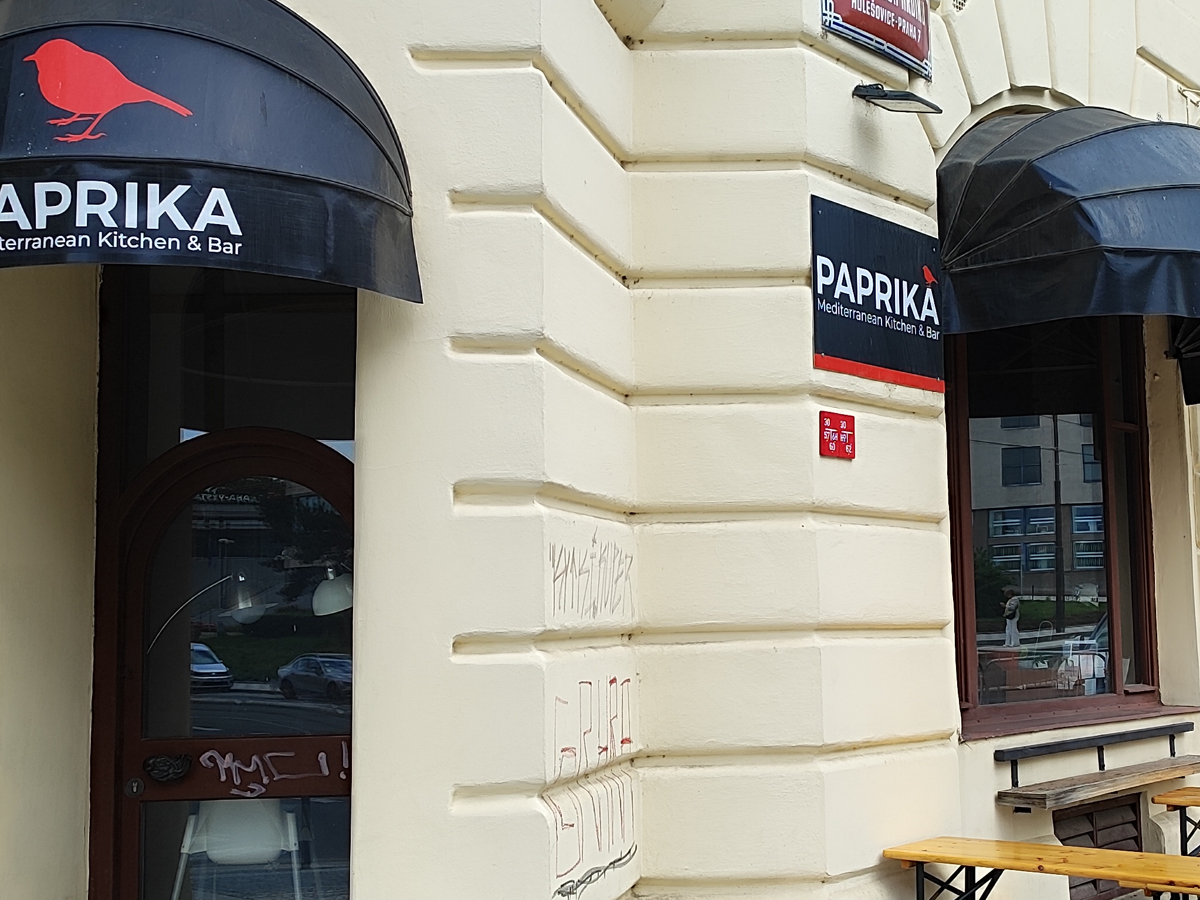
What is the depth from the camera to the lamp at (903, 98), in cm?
576.4
